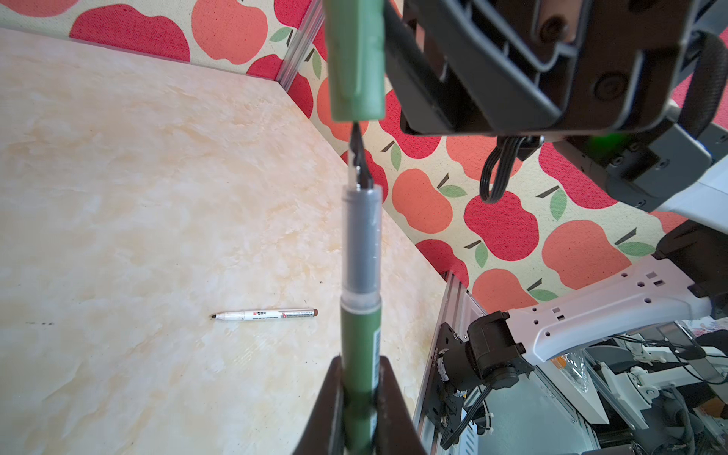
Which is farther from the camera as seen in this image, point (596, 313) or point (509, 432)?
point (509, 432)

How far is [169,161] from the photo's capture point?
0.355 m

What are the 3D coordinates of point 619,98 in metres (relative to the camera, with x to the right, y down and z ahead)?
(0.078, -0.034, 0.076)

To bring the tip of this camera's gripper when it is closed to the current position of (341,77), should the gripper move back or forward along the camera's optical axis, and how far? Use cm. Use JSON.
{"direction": "back", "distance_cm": 4.2}

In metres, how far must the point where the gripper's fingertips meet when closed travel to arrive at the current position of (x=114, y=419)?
0.229

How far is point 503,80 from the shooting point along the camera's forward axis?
0.072m

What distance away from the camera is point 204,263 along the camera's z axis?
0.306m

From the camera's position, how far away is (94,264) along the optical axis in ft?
0.787

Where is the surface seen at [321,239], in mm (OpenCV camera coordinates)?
(-67, 30, 464)

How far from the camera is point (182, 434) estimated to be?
21.3cm

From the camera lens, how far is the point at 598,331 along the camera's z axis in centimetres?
32.4

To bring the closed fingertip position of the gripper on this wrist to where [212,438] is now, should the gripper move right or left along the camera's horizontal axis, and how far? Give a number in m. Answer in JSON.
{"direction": "left", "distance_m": 0.127}

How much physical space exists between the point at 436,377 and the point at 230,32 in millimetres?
780

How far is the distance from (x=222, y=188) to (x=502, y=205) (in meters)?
0.611

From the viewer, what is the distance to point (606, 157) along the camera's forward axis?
0.162 meters

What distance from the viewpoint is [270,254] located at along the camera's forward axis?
0.373 meters

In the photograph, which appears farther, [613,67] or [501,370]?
[501,370]

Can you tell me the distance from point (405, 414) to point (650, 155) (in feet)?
0.668

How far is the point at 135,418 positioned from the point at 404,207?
25.47 inches

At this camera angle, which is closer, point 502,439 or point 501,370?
point 501,370

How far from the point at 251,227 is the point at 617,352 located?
1473 mm

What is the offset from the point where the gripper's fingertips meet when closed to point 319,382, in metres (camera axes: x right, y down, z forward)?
(-0.047, 0.132, 0.217)

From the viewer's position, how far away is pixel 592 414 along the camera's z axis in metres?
0.710

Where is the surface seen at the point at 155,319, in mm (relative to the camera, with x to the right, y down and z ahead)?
(-195, 87, 245)

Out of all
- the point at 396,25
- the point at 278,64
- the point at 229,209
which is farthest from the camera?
the point at 278,64

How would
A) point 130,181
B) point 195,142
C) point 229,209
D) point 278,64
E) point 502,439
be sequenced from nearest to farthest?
1. point 130,181
2. point 229,209
3. point 195,142
4. point 502,439
5. point 278,64
